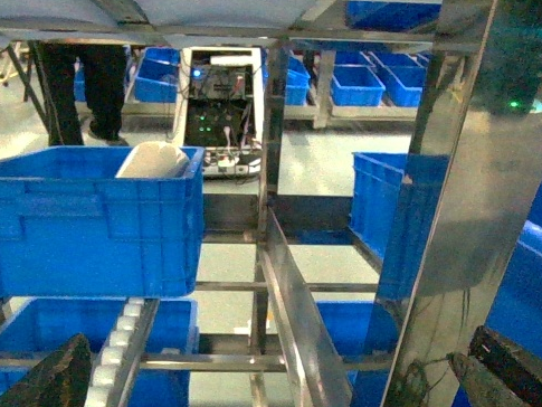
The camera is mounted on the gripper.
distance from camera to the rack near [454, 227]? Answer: 7.0 in from the camera.
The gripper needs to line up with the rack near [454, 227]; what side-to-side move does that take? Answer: Roughly 3.0 in to the right for the rack near [454, 227].
